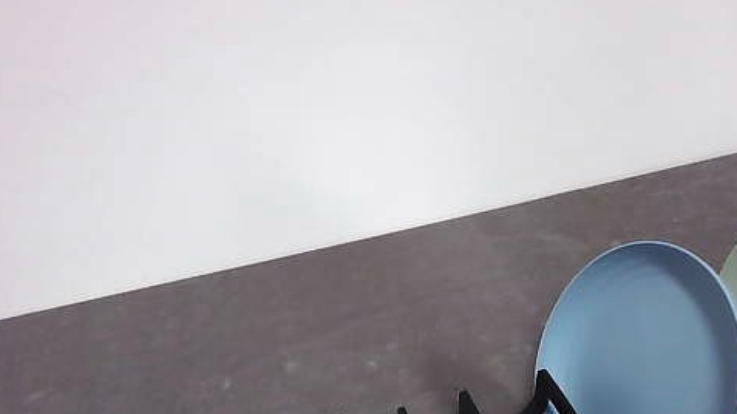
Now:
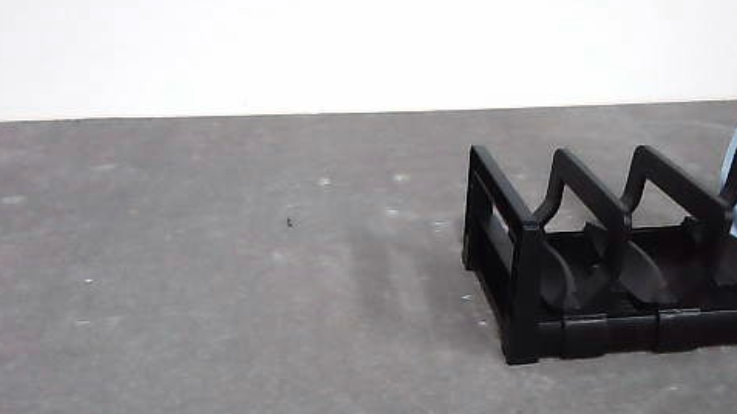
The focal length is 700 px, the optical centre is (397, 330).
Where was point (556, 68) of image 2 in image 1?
[418, 194]
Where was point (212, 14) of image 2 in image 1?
[100, 213]
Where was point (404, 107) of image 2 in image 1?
[289, 248]
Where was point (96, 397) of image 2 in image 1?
out of view
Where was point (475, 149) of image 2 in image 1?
out of view
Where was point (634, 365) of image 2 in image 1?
out of view
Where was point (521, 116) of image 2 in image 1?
[392, 248]
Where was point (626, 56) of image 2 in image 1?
[477, 173]
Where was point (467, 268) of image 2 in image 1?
out of view
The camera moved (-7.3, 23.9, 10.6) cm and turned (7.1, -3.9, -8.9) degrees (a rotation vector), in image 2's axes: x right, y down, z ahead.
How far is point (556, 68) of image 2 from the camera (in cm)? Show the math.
Same point in image 1: (418, 194)
Lens distortion: small
Corrected for the turn = (418, 194) rotated by (-7.1, 3.9, 8.9) degrees = (479, 290)
Parallax in y = 290 − 68 = 222 px
Pixels from centre = 290 − 330 = -40 px
Depth = (focal length × move down − pixels from centre × move ahead) / parallax = (700 × 23.9 − (-40) × 10.6) / 222 = (16730 − (-424)) / 222 = 17154 / 222 = 77.3 cm
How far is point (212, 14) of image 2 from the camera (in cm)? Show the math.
Same point in image 1: (100, 213)
Lens distortion: small
Corrected for the turn = (100, 213) rotated by (-7.1, 3.9, 8.9) degrees = (173, 263)
Parallax in y = 263 − 14 = 249 px
Pixels from centre = 263 − 330 = -67 px
Depth = (focal length × move down − pixels from centre × move ahead) / parallax = (700 × 23.9 − (-67) × 10.6) / 249 = (16730 − (-710.2)) / 249 = 17440.2 / 249 = 70.0 cm
